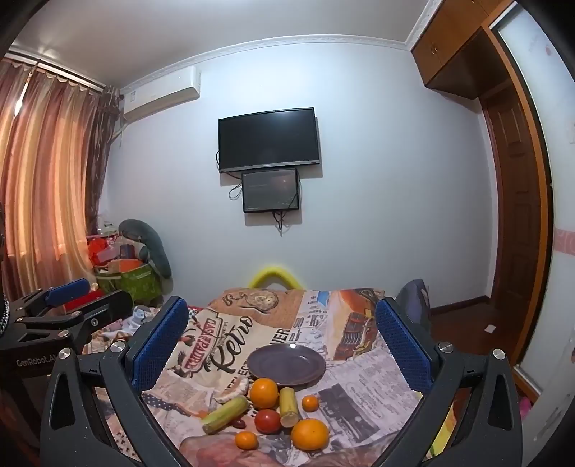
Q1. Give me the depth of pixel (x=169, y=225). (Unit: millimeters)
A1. approximately 1683 mm

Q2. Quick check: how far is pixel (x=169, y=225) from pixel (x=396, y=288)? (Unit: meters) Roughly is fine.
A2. approximately 1.91 m

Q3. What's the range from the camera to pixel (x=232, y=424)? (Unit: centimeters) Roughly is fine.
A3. approximately 29 cm

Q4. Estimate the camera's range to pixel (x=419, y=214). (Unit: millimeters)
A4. approximately 1467 mm

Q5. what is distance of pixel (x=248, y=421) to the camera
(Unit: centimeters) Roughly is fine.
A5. approximately 31 cm

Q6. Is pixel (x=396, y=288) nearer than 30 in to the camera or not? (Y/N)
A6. N

